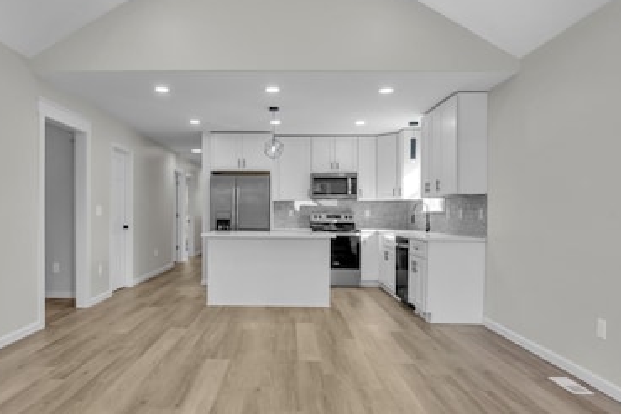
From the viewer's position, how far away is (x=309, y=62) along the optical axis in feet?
13.6

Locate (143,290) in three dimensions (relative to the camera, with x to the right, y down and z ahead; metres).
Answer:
(-2.44, 1.22, 6.41)

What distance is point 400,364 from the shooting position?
351 centimetres

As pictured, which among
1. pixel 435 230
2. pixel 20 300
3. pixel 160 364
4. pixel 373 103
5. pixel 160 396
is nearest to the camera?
pixel 160 396

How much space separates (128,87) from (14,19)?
1191 millimetres

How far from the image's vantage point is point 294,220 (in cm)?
789

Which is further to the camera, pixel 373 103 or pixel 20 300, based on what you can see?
pixel 373 103

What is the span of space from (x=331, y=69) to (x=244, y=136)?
326 cm

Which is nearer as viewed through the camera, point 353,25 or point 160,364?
point 160,364

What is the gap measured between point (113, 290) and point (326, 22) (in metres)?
4.46

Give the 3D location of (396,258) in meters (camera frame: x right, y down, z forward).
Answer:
(1.10, 0.70, 6.15)

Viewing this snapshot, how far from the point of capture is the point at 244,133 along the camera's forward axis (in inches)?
282

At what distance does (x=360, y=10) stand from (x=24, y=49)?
2.96m

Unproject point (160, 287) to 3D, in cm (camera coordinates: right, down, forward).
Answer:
(-230, 123, 675)

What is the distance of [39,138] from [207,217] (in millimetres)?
3198

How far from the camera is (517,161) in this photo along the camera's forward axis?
14.1ft

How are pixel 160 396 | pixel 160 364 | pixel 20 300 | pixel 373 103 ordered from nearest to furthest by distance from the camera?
1. pixel 160 396
2. pixel 160 364
3. pixel 20 300
4. pixel 373 103

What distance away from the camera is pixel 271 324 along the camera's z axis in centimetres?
464

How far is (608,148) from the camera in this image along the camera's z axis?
125 inches

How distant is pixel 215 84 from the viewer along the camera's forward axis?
4.51m

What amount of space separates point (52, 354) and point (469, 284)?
3.97 m

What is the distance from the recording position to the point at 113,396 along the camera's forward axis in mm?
2681

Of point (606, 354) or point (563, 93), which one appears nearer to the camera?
point (606, 354)
